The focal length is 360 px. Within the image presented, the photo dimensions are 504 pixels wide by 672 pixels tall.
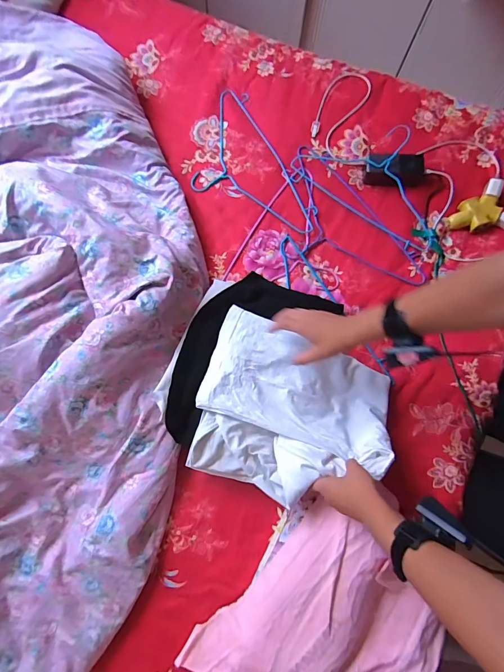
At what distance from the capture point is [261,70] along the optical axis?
90.4 centimetres

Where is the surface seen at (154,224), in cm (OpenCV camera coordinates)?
(-21.1, -24.1, 78.5)

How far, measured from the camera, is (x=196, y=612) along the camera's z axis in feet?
2.15

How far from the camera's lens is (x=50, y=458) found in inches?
26.35

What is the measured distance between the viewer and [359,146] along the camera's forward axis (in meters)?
0.88

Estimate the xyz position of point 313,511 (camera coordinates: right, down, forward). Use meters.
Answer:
(0.111, 0.320, 0.657)

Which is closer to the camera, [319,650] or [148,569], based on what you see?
[319,650]

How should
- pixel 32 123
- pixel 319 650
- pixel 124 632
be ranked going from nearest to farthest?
pixel 319 650, pixel 124 632, pixel 32 123

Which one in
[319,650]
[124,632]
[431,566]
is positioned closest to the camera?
[431,566]

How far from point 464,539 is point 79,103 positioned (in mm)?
1032

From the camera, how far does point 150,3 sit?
923 mm

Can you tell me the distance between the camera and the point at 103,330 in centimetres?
63.8

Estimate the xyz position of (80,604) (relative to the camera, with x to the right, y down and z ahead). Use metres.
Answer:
(-0.310, 0.484, 0.651)

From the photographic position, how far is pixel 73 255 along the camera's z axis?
27.12 inches

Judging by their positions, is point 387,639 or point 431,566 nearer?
point 431,566

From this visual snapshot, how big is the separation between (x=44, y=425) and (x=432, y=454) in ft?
2.41

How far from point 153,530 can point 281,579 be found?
25.1 centimetres

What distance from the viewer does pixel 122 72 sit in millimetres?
834

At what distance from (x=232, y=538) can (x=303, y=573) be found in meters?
0.15

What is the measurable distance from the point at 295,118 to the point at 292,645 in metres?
1.10

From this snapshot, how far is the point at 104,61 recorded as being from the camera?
2.661 ft

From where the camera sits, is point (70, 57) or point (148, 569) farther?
point (70, 57)

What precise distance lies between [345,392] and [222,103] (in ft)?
2.50
